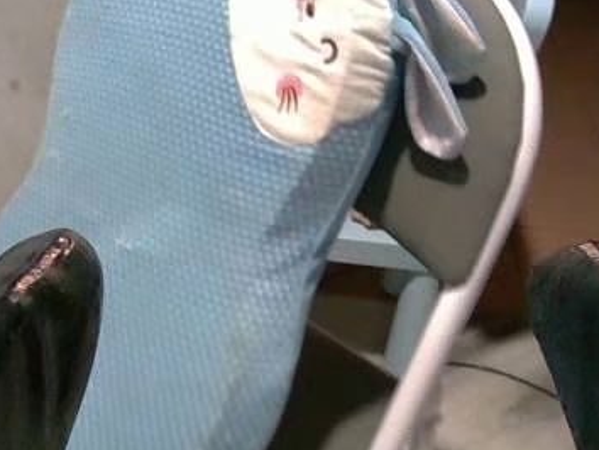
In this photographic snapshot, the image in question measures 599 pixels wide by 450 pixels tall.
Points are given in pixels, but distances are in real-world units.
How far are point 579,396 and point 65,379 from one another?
0.067 metres

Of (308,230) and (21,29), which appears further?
(21,29)

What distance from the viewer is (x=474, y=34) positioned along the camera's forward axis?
16.52 inches

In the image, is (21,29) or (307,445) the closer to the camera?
(307,445)

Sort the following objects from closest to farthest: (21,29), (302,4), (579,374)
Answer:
1. (579,374)
2. (302,4)
3. (21,29)

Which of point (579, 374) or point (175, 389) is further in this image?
point (175, 389)

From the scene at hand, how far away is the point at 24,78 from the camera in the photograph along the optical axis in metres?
0.844

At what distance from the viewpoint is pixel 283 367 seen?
0.441 metres

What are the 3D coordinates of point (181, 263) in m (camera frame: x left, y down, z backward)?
(0.079, 0.026, -0.456)

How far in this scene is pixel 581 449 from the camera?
93mm

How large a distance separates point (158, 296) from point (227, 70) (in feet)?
0.519

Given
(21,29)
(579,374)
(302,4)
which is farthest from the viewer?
(21,29)

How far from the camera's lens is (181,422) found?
434mm

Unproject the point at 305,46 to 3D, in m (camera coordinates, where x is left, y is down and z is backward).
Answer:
(-0.003, -0.110, -0.427)

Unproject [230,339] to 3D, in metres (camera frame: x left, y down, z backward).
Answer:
(0.044, 0.073, -0.437)

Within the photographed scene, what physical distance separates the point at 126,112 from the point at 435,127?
0.718 feet

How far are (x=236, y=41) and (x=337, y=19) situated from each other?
0.071 m

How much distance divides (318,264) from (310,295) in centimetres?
2.1

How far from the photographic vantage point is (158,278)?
46.1 centimetres

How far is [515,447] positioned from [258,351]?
692mm

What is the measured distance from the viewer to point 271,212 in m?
0.437

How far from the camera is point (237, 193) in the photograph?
0.446 m

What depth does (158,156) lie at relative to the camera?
0.474m
